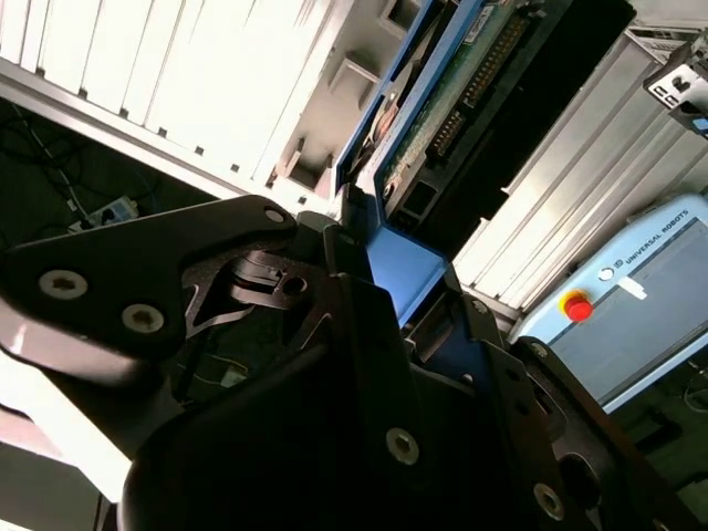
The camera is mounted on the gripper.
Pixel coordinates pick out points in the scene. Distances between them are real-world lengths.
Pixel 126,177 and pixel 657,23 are 136 cm apart.
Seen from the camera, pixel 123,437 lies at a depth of 6 cm.
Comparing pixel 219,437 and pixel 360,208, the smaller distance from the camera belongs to pixel 219,437.
